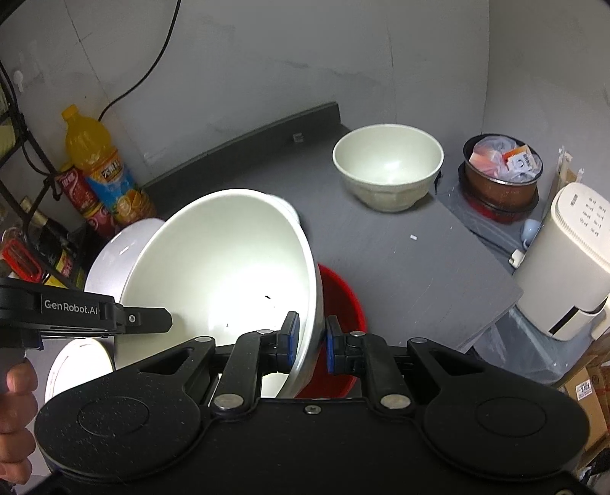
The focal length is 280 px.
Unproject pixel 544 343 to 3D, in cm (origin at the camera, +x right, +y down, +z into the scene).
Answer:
(46.0, 18.2, 41.0)

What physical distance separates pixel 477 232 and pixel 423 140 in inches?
14.04

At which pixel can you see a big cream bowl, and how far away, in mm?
[225,267], 189 mm

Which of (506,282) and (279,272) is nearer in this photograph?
(279,272)

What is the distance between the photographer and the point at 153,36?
0.997 feet

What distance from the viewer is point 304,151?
0.513 meters

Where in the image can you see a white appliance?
(568,263)

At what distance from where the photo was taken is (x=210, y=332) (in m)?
0.184

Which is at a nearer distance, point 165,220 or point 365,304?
point 365,304

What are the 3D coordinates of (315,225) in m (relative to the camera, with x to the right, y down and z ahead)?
(0.001, -0.037, 0.385)

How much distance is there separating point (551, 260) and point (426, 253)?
25.8 centimetres

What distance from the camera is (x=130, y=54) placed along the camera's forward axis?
306 mm

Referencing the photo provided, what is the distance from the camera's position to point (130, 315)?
0.437ft

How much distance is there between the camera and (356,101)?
0.555 meters

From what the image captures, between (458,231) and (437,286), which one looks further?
(458,231)

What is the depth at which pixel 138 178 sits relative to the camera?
47.1cm

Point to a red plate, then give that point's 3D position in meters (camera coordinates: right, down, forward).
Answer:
(341, 301), at (0.022, 0.040, 0.230)

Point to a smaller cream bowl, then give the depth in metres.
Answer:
(387, 171), 0.410 metres

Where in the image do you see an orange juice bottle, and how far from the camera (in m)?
(103, 168), 0.350 m

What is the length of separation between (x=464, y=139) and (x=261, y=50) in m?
0.686

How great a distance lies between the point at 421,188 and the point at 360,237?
0.100m

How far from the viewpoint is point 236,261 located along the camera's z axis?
0.188m
